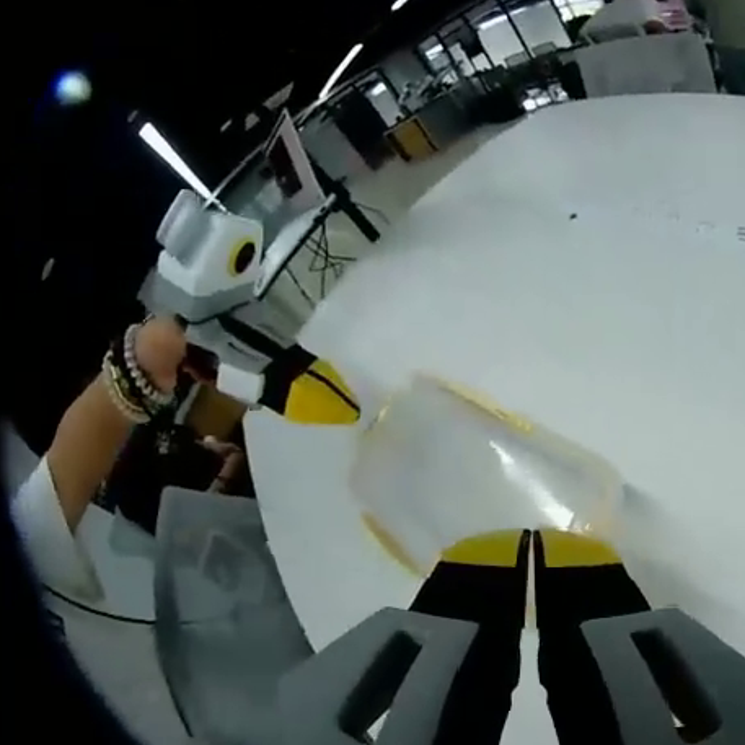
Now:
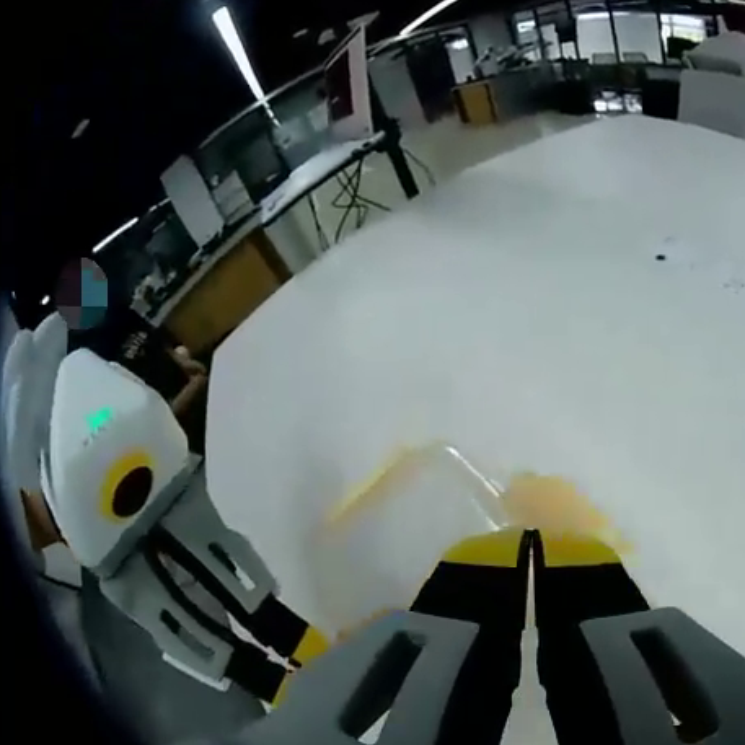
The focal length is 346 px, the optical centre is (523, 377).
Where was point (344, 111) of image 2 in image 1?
[295, 186]
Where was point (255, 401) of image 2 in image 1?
[291, 442]
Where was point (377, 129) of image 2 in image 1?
[327, 193]
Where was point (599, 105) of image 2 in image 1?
[528, 104]
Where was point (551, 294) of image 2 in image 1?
[505, 275]
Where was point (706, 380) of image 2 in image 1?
[640, 294]
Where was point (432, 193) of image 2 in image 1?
[389, 231]
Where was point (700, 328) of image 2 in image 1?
[627, 258]
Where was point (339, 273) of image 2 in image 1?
[335, 320]
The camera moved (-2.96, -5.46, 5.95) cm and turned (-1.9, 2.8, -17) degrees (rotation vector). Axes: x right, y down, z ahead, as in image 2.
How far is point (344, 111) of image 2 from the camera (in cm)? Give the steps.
Match in image 1: (295, 186)
Lens distortion: too large to triangulate
Depth by eye ≈ 49.5 cm
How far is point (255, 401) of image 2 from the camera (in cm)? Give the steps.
Match in image 1: (291, 442)
Lens distortion: too large to triangulate
Depth by eye ≈ 34.0 cm
